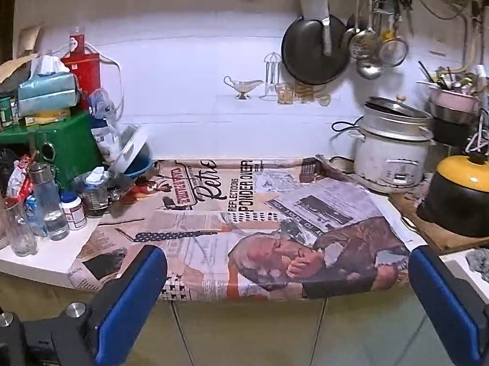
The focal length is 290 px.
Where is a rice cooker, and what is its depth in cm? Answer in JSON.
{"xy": [394, 134], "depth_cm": 80.1}
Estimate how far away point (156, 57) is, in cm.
84.0
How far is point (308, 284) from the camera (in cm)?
53.5
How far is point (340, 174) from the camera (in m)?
0.974
